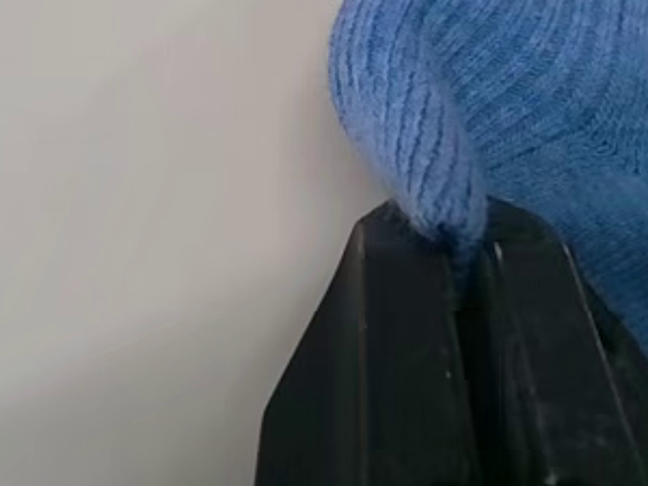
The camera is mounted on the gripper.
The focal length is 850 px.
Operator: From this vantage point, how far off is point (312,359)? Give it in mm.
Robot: 69 millimeters
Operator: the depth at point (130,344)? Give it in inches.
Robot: 4.1 inches
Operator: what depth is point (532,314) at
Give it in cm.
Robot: 6.8 centimeters
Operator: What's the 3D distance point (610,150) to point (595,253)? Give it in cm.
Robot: 1.6 centimeters
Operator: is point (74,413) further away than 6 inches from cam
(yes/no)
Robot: no
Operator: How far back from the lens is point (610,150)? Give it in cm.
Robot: 10.1 centimeters
